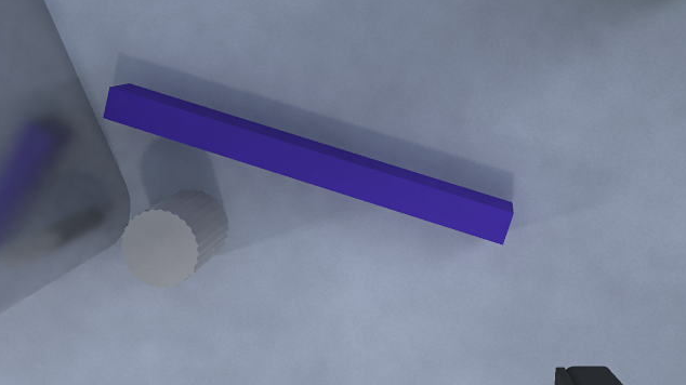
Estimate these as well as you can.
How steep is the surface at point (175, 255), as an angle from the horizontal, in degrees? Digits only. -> 0
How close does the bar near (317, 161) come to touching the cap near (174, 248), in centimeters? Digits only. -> 2
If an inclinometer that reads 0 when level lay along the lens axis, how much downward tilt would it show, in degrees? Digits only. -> 74
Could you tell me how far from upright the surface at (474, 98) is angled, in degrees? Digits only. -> 90
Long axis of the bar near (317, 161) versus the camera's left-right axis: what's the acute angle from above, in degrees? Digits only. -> 16
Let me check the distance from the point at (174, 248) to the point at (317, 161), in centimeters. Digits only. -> 5
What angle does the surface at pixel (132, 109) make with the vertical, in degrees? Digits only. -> 90
